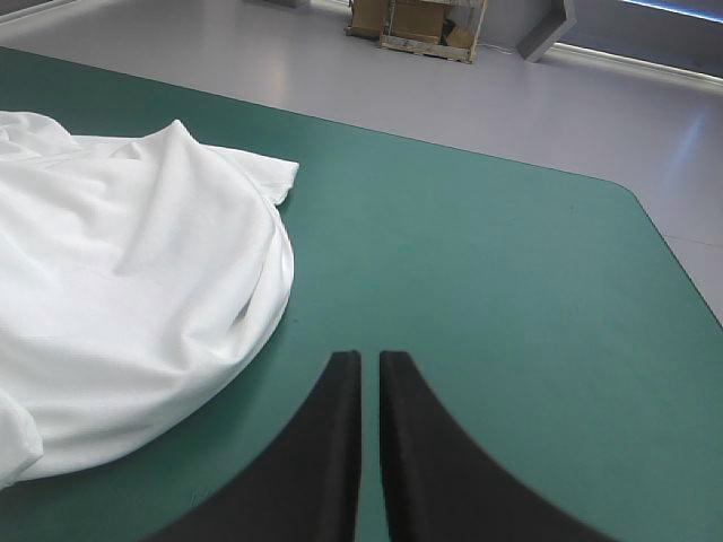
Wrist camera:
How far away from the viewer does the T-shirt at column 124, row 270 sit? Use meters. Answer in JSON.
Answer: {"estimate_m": 0.373}
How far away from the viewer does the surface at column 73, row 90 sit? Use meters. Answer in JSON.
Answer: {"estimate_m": 0.631}
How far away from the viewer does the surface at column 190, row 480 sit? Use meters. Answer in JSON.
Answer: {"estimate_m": 0.265}
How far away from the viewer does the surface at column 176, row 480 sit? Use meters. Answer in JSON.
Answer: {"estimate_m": 0.263}
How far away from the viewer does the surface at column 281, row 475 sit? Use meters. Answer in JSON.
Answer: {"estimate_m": 0.074}
